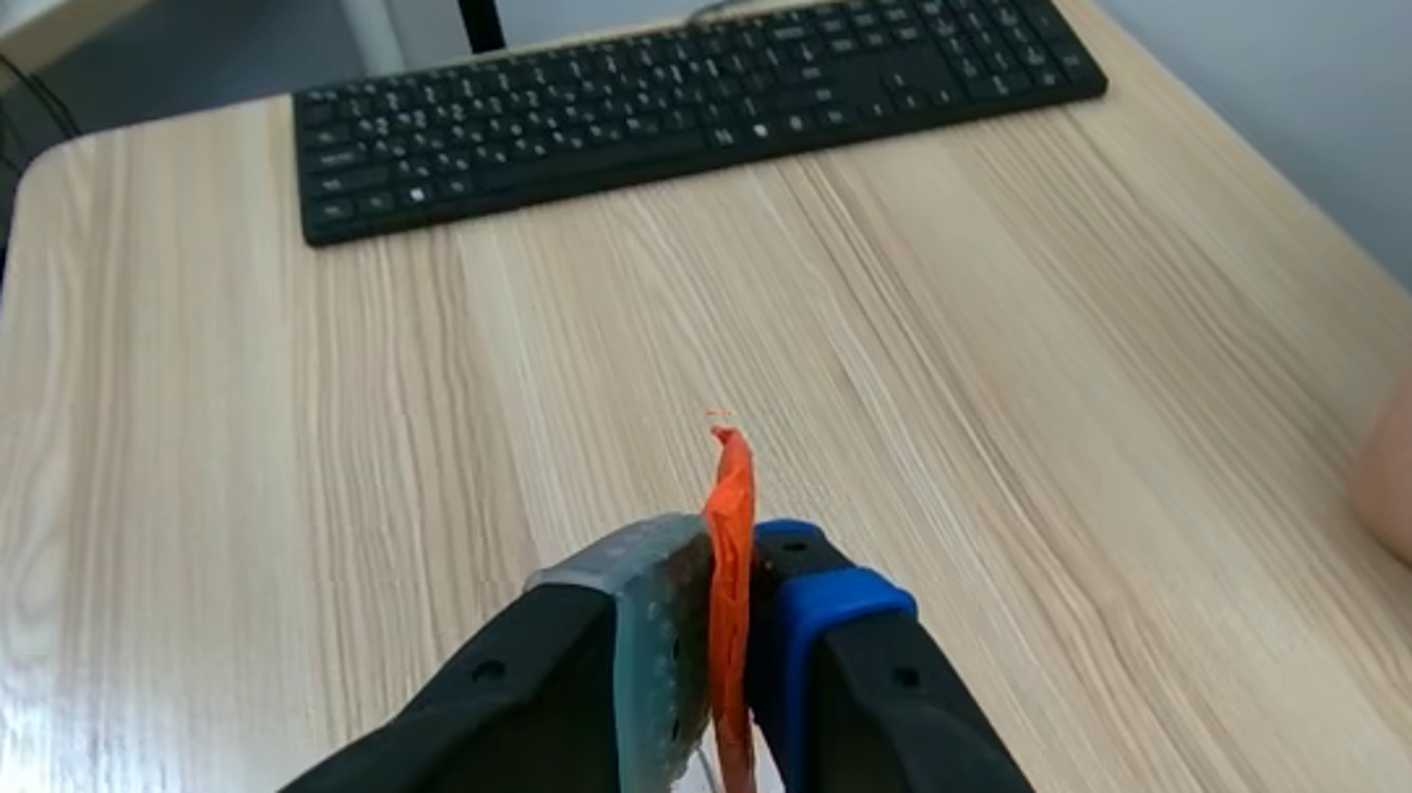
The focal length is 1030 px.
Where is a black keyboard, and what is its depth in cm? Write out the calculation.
Position in the image: (682, 84)
Endpoints: (298, 171), (1069, 23)
Apparent size = √((1069 - 298)² + (171 - 23)²) = 785 px
Actual size ≈ 41.7 cm
Distance from the camera = focal length × actual size / apparent size = 1030 × 41.7 / 785 = 54.7 cm
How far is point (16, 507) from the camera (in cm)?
39.5
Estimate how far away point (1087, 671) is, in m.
0.347
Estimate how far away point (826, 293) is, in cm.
46.3
